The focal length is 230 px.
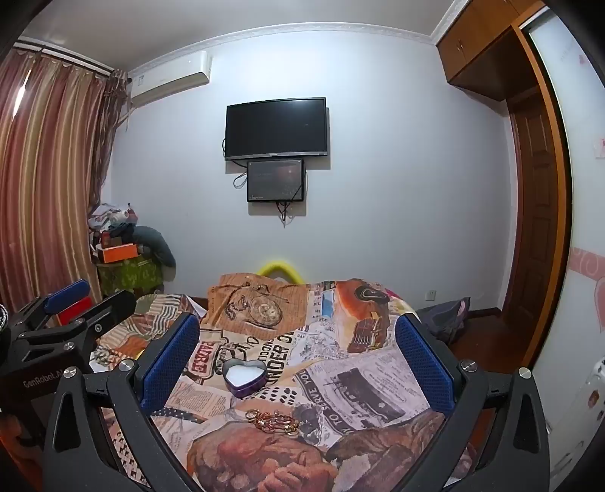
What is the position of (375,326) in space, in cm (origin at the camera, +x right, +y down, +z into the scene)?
(27.1, 25.6, 72.6)

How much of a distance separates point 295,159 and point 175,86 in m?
1.318

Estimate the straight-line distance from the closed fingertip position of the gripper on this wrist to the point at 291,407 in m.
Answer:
0.316

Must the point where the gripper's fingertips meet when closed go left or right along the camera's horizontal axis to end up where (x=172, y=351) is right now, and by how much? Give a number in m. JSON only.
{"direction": "left", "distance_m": 0.055}

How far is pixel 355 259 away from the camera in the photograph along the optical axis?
1.645 m

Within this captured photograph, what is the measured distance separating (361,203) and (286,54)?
135.3cm

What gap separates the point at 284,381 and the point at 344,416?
14.7 centimetres

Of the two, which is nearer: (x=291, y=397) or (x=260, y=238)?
(x=291, y=397)

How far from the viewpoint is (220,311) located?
0.790 metres

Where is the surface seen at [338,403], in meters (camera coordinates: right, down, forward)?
(0.081, 0.281, 0.358)

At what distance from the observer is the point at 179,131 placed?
1599 mm

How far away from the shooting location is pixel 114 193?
177.1 centimetres

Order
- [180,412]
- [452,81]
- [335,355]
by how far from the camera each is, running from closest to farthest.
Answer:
[180,412] → [335,355] → [452,81]

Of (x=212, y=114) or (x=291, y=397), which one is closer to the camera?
(x=291, y=397)

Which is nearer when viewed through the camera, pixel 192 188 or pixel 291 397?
pixel 291 397

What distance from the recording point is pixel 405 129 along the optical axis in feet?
4.637

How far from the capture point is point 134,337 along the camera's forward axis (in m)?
0.793

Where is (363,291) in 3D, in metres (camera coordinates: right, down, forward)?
(0.284, 0.171, 0.922)

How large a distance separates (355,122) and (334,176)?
0.438 meters

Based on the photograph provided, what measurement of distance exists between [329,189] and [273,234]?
50.9 centimetres

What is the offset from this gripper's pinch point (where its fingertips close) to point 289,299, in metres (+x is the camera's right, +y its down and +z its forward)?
(-0.022, 0.169, 0.836)

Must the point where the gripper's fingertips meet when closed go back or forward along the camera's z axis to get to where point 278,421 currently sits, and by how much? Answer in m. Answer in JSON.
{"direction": "forward", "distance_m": 0.172}

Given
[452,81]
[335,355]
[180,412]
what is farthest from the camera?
[452,81]

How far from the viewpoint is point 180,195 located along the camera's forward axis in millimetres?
1699

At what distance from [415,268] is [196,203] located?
69.40 inches

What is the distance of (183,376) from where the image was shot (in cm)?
43.6

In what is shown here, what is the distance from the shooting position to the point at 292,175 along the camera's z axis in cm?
150.5
